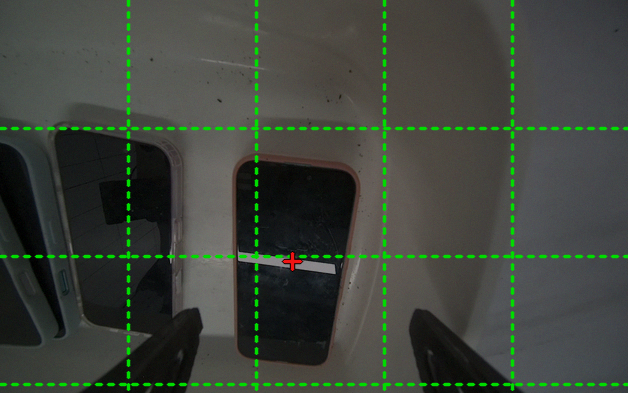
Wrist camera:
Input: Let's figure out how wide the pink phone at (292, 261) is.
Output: About 3.0 inches
